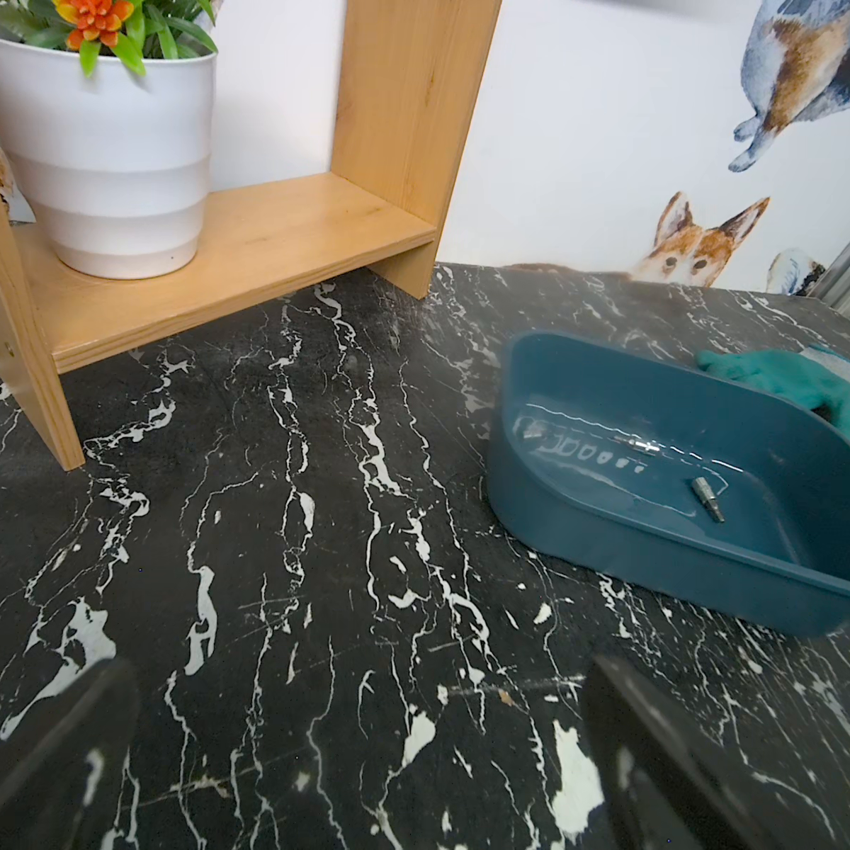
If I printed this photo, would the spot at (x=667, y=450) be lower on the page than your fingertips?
no
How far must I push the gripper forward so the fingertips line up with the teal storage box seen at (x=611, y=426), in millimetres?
278 mm
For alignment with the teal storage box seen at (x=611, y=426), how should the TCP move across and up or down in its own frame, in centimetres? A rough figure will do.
right: 20 cm, down: 10 cm
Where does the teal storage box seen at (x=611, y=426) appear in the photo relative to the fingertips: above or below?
above
